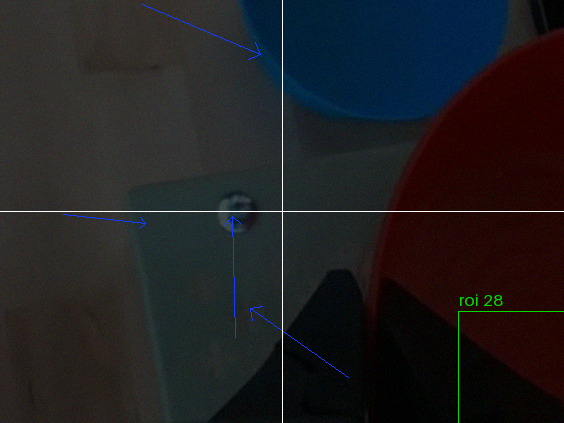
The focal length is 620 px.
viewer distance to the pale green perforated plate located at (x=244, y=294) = 13.4 centimeters.
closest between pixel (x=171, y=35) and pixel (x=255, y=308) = Pixel (x=255, y=308).
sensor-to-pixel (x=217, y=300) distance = 13.3 centimeters.
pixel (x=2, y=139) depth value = 25.6 centimeters.
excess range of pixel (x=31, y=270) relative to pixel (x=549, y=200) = 11.0 centimeters.
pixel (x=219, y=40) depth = 28.1 centimeters.
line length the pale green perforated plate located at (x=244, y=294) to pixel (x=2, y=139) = 16.9 centimeters.
